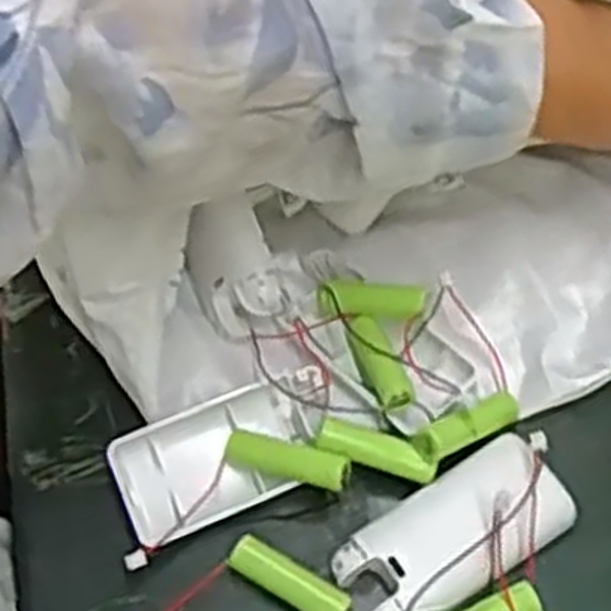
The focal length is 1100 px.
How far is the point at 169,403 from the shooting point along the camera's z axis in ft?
1.509

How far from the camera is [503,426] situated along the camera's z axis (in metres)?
0.464

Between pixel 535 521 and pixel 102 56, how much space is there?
0.247 m

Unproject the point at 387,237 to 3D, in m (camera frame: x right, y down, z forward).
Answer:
(0.039, -0.032, 0.519)

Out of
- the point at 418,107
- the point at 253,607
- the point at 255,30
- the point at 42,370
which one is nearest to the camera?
the point at 255,30

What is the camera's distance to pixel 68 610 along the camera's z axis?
1.419 feet

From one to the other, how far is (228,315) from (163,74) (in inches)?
6.40

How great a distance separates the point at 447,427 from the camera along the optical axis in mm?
443

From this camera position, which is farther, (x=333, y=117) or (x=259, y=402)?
(x=259, y=402)

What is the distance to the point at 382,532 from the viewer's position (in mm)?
437

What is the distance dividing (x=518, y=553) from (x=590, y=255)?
145 mm

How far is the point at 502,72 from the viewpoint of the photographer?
0.408 meters

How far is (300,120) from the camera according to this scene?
15.24 inches

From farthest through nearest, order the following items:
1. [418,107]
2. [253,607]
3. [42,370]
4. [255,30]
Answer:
1. [42,370]
2. [253,607]
3. [418,107]
4. [255,30]

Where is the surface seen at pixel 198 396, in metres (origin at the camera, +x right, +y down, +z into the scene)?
(-0.045, 0.038, 0.465)

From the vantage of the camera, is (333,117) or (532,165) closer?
(333,117)

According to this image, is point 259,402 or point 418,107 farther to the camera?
point 259,402

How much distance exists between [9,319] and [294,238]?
13.8 centimetres

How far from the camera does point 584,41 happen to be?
17.41 inches

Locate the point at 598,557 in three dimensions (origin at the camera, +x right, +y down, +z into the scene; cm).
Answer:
(11.6, 9.9, 44.2)

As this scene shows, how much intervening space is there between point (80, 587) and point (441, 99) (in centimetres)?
23.4

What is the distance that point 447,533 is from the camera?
430 millimetres

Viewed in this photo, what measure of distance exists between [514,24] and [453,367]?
5.87 inches
